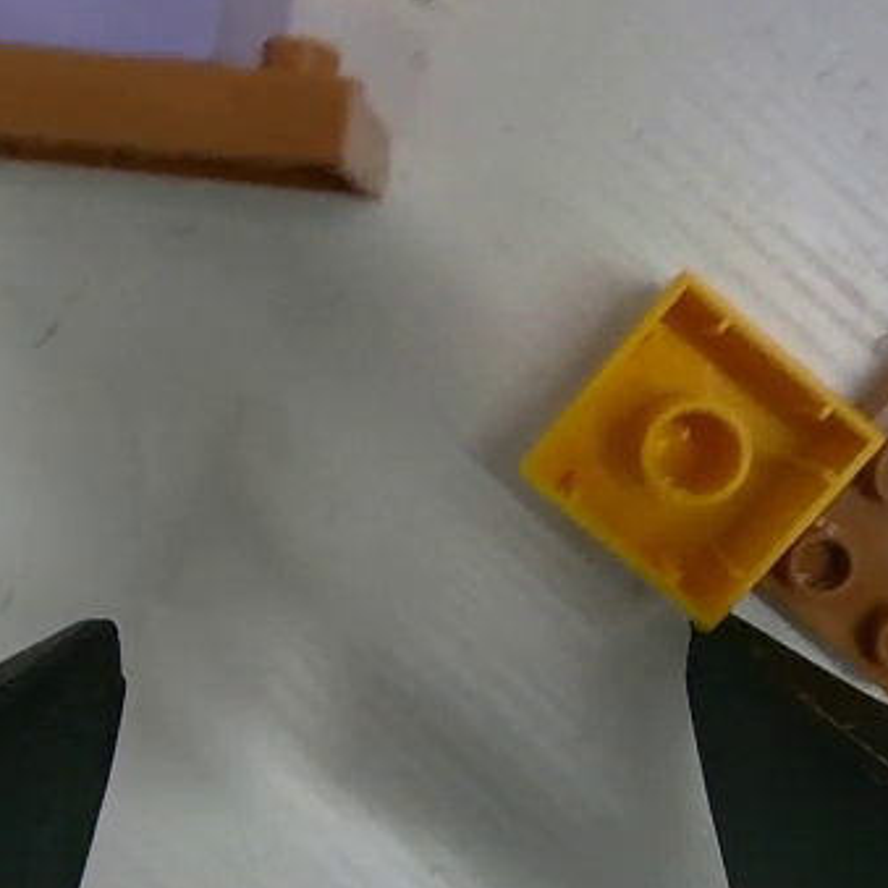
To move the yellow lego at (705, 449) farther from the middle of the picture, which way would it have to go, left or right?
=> Right
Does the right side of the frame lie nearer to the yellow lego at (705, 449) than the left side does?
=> Yes
